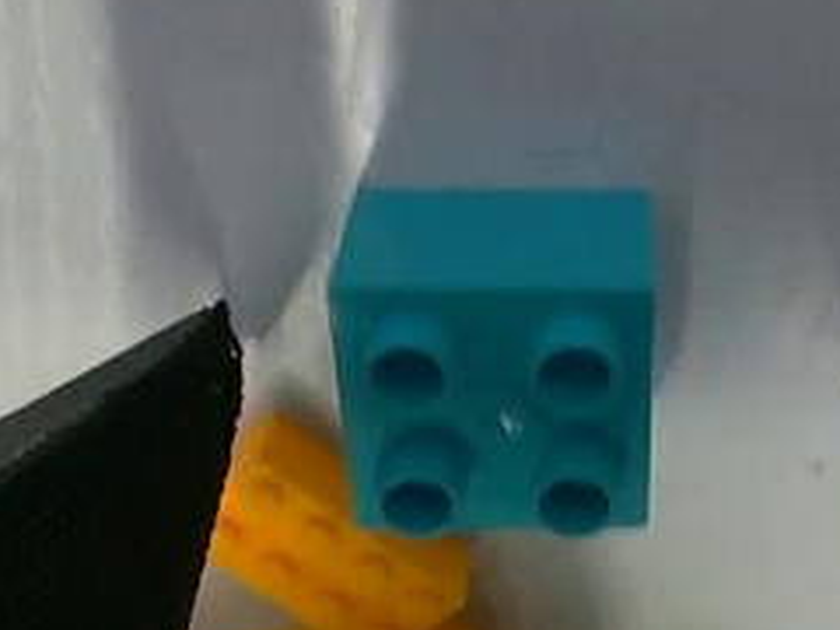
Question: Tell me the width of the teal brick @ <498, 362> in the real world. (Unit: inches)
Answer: 1.2 inches

